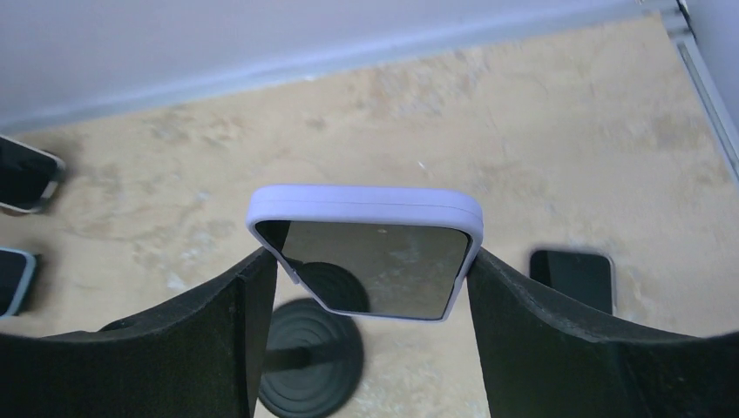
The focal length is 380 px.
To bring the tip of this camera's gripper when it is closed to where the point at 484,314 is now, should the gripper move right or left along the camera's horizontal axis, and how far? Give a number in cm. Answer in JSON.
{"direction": "right", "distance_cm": 3.6}

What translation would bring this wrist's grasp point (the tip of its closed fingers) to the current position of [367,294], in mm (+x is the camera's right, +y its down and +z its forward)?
(-2, 19, 13)

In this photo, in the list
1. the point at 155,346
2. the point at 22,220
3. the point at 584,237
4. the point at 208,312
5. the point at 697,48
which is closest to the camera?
the point at 155,346

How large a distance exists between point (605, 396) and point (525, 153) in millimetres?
367

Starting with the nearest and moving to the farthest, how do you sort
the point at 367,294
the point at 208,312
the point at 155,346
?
1. the point at 155,346
2. the point at 208,312
3. the point at 367,294

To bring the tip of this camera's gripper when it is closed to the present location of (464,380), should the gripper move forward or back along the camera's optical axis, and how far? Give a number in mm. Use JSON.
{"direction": "forward", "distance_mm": 187}

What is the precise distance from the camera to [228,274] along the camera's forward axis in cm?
11.3

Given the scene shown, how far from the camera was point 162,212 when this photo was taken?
443 mm

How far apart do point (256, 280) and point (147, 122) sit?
48.0 centimetres

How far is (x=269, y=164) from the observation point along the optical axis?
0.441m

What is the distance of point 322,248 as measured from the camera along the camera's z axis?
12.6 cm

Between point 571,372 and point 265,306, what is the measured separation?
93mm

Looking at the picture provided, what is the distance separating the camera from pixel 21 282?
16.25 inches

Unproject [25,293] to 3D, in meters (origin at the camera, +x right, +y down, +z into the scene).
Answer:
(-0.391, 0.087, 0.417)

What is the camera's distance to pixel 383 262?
132mm

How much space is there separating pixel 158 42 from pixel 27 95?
0.735 feet

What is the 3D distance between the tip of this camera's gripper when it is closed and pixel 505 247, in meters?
0.253

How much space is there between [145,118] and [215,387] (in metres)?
0.513

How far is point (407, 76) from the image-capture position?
17.67 inches

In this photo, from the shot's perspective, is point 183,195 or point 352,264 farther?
point 183,195

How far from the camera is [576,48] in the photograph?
1.393 feet

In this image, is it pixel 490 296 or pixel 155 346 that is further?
pixel 490 296

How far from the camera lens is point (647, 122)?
0.384 m

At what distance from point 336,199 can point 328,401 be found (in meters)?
0.284

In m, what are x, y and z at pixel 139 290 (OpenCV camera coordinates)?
(-0.263, 0.084, 0.417)

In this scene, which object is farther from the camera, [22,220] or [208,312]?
[22,220]

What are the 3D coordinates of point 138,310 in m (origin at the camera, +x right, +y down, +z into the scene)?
(-0.259, 0.104, 0.409)
